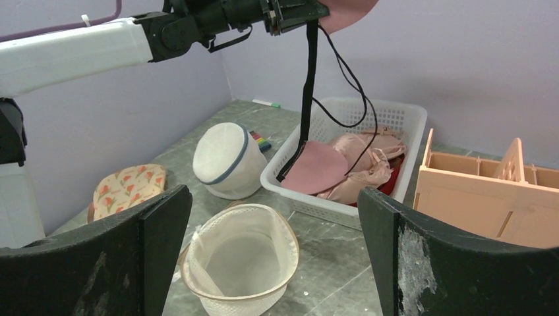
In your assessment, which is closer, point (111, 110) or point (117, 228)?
point (117, 228)

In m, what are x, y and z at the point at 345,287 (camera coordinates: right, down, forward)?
(0.102, 0.218, 0.474)

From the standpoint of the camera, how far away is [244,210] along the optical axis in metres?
0.44

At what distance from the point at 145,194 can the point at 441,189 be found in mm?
631

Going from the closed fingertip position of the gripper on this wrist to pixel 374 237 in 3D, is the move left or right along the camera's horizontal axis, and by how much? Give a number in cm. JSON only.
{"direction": "right", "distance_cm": 4.4}

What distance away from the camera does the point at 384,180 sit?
513 millimetres

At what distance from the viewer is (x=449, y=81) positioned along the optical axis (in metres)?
0.61

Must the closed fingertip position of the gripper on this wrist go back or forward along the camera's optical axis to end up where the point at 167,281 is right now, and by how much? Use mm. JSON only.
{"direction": "back", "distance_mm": 29}

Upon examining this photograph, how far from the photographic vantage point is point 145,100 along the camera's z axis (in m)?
0.83

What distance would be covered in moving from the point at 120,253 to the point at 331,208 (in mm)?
413

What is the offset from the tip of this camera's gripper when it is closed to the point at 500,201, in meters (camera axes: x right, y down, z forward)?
(0.204, 0.023, 0.112)

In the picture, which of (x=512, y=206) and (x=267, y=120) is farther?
(x=267, y=120)

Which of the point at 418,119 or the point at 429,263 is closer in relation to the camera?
the point at 429,263

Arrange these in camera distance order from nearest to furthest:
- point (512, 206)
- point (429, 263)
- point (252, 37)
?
point (429, 263), point (512, 206), point (252, 37)

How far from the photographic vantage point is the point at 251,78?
0.98 m

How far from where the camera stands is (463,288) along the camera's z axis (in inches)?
2.41

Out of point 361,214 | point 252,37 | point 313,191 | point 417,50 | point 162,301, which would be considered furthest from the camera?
point 252,37

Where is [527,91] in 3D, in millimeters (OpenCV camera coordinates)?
(461, -123, 537)

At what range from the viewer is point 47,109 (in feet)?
2.12

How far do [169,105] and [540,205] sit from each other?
2.948ft

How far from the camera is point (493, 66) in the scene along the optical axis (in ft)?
1.79

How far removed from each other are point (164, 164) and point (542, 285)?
881 millimetres

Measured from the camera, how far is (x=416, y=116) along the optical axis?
0.65m

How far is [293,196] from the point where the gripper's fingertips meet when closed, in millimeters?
366

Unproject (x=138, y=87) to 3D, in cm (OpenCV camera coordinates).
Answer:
(-41.5, -19.7, 80.4)

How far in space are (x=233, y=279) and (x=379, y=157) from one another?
376 mm

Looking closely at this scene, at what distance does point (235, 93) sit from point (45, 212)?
2.205ft
